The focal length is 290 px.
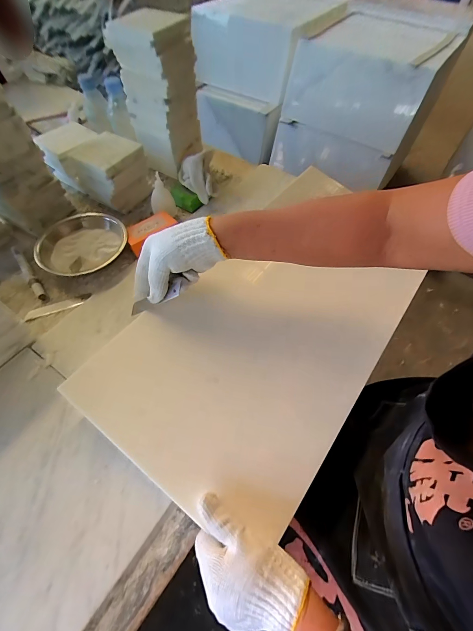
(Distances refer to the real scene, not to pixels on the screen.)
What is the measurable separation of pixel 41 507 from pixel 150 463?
0.412ft

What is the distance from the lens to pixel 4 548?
0.996 ft

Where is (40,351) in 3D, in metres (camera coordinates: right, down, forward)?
(-0.286, 0.053, 0.427)

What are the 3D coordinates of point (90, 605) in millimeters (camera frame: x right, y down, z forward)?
(-142, 283, 285)

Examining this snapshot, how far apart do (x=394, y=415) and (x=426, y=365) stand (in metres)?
1.029

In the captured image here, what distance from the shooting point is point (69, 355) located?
42.6 centimetres

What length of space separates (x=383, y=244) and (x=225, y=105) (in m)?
1.797

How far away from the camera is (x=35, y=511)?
1.054 feet

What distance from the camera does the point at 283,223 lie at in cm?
33.4

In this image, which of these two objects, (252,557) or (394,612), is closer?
(252,557)

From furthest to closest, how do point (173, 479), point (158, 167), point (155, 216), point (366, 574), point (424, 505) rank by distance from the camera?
point (158, 167) → point (155, 216) → point (366, 574) → point (173, 479) → point (424, 505)

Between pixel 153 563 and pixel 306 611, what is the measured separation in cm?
15.9

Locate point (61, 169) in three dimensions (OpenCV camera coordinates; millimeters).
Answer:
(-377, -314, 628)

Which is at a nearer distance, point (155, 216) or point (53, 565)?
point (53, 565)

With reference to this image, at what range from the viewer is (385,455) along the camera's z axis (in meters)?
0.419

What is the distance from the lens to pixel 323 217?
0.332m

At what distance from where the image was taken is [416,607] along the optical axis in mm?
305

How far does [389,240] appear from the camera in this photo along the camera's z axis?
1.069 feet

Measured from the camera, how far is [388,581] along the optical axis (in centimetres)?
34.5

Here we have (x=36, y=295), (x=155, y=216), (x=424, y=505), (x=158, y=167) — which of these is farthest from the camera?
(x=158, y=167)

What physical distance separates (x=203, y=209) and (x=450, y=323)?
1.449m

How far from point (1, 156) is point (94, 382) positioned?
1.360 ft

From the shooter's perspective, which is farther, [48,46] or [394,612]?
[48,46]
